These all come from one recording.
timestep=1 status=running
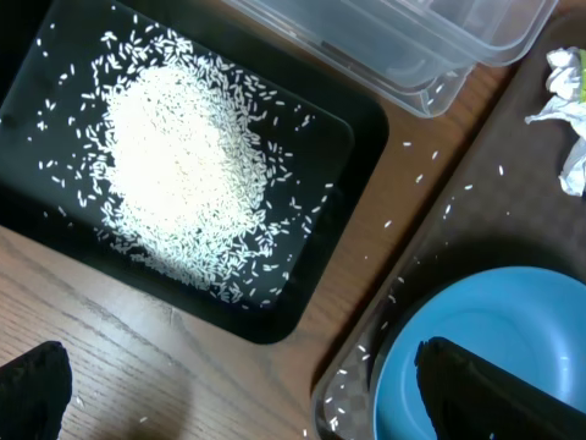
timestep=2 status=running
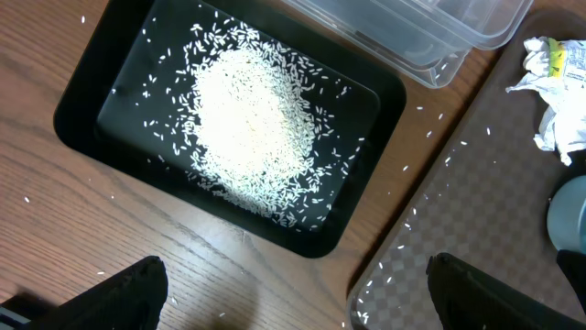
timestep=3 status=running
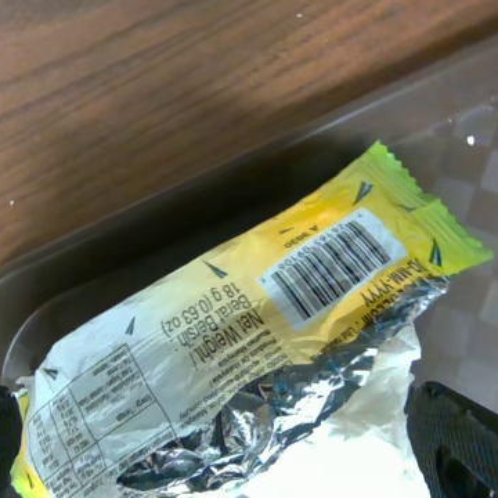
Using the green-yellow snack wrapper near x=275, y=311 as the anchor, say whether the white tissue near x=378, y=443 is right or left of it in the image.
Right

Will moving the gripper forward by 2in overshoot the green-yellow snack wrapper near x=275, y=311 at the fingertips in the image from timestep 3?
Yes

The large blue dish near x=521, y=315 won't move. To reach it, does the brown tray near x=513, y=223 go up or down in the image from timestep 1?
Down

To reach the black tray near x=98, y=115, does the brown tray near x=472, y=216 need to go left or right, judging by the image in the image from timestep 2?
Left

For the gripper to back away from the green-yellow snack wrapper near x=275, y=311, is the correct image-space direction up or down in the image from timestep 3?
Down

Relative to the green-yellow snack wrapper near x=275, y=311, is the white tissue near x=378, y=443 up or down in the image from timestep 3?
Down

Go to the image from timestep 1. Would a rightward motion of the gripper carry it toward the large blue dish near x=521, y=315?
Yes

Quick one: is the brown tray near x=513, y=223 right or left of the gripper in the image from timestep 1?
Right

